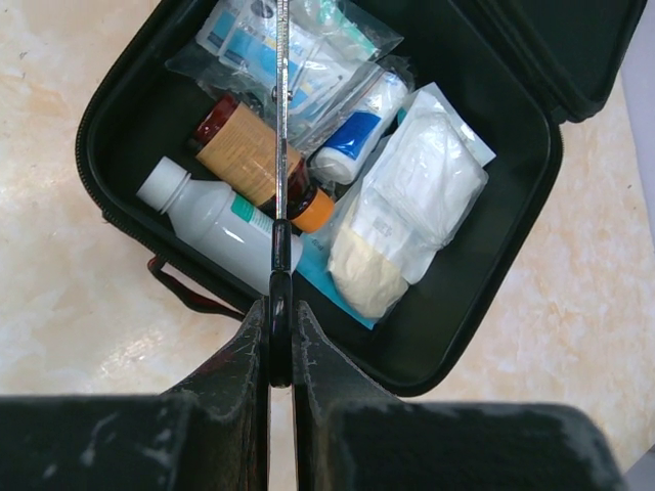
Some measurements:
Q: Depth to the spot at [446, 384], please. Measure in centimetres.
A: About 40cm.
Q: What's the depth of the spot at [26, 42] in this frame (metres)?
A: I'd estimate 0.24m.
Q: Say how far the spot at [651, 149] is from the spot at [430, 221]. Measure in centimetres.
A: The distance is about 33cm.
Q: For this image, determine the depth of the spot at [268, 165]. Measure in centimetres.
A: Around 26cm.
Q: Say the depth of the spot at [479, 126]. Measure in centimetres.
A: Roughly 36cm.
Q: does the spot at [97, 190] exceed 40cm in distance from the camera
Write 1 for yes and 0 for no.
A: 0
